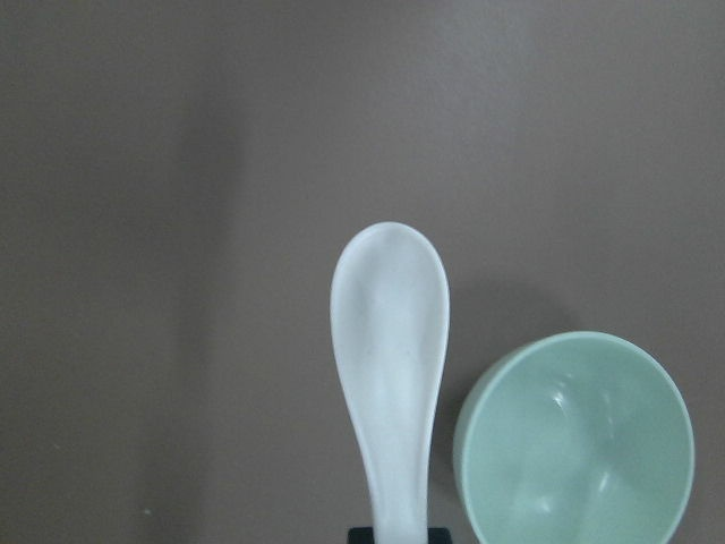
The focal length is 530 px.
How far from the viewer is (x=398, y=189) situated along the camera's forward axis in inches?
12.34

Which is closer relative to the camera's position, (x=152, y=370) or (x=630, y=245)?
(x=152, y=370)

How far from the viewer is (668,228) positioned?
351 mm

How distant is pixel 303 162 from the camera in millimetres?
302

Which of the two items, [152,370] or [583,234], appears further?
[583,234]

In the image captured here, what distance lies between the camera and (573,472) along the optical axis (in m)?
0.310

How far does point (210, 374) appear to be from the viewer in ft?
0.935

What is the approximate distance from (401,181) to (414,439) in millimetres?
183

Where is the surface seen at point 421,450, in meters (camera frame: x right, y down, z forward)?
(0.018, 0.055, 0.165)

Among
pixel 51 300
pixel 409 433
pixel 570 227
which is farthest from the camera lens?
pixel 570 227

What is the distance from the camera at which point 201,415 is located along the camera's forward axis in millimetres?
283

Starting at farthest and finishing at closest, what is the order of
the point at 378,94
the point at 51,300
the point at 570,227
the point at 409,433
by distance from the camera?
1. the point at 570,227
2. the point at 378,94
3. the point at 51,300
4. the point at 409,433

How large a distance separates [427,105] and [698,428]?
0.275 meters

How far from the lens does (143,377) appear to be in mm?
278

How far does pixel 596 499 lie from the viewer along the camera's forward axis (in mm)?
297

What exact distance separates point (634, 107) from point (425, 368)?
27.5cm

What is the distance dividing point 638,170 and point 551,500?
0.217m

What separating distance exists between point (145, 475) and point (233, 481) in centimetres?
4.5

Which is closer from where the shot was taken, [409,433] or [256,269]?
[409,433]

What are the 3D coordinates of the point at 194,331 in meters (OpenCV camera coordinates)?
(-0.091, 0.030, 0.285)

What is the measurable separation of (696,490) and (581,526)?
0.369ft

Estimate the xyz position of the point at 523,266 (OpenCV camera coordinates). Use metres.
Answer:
(0.100, -0.005, 0.327)

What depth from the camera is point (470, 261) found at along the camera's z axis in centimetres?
32.0
